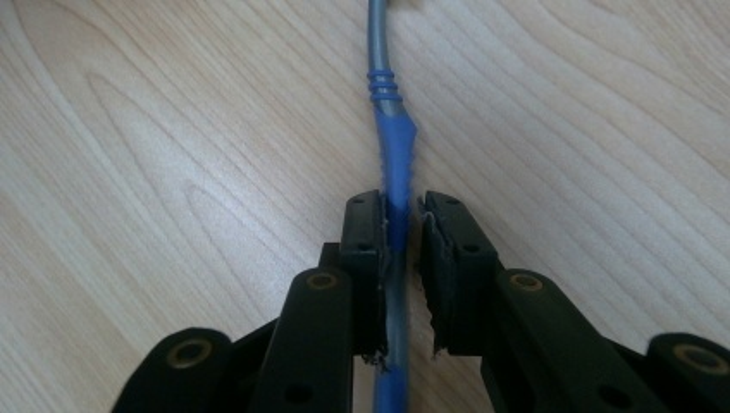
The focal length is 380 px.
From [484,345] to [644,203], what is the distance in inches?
2.88

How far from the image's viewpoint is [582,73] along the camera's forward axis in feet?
0.366

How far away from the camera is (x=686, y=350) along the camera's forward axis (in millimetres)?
56

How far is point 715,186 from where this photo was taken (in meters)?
0.109

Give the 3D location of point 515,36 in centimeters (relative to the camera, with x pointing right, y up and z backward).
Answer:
(4.6, 5.1, -11.3)

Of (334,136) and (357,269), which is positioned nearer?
(357,269)

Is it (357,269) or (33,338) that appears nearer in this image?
(357,269)

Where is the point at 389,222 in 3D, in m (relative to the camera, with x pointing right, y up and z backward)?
(0.006, -0.004, -0.093)

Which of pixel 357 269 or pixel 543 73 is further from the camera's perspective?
pixel 543 73

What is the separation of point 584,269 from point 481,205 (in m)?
0.036

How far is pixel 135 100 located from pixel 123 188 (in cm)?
2.8

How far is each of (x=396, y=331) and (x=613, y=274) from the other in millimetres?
69

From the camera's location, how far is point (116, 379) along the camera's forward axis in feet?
0.385

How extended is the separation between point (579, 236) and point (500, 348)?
5.9 cm

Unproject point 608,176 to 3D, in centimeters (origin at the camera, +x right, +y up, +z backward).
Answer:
(7.2, 0.9, -11.0)

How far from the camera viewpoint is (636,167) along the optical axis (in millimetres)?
110

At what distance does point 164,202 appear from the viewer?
0.118 meters

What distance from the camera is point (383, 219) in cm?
8.9

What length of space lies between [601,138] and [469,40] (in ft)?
0.162

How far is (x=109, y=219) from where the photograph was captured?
119mm

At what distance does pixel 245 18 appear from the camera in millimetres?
118
